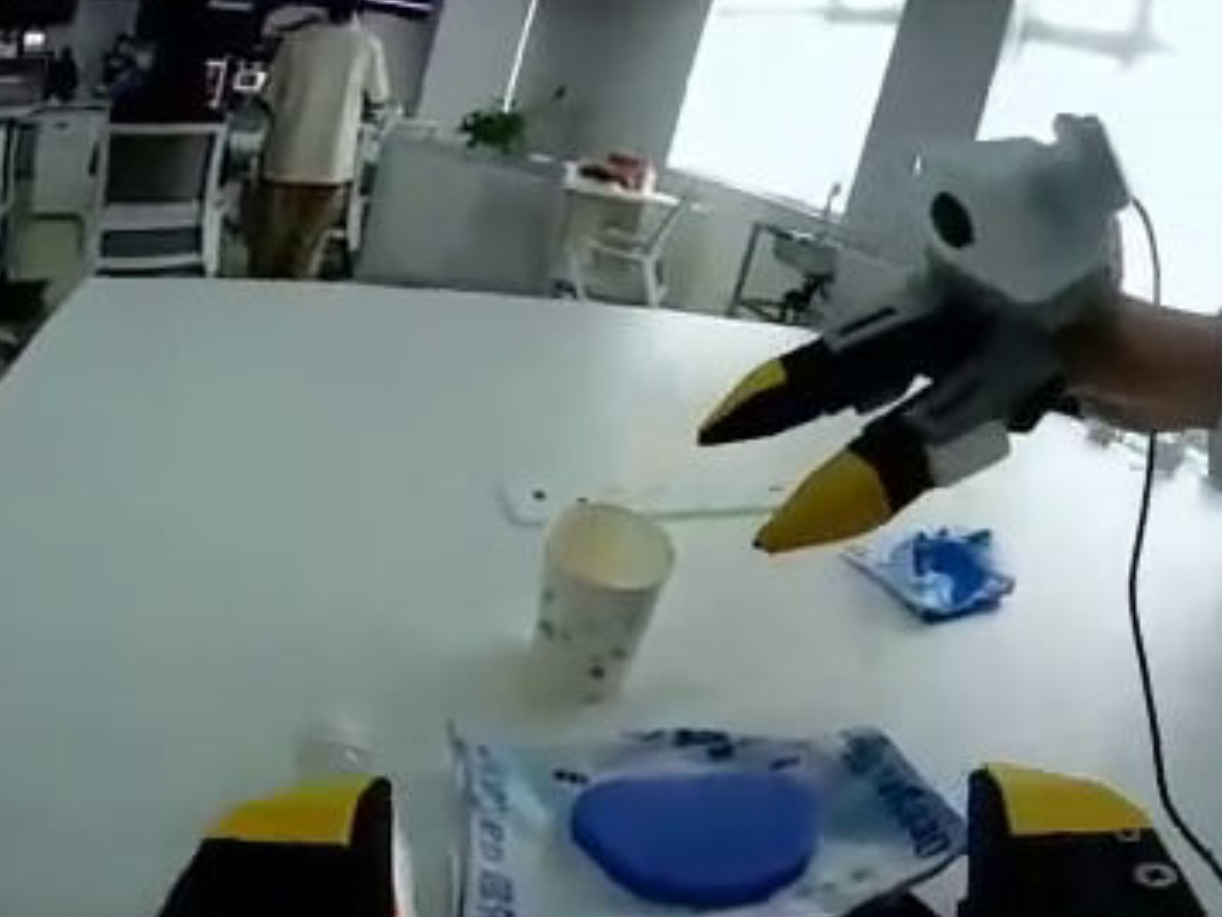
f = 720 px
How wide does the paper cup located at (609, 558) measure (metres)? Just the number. 0.056
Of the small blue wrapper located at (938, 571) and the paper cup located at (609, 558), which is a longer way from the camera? small blue wrapper
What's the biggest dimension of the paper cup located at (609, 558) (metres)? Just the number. 0.105
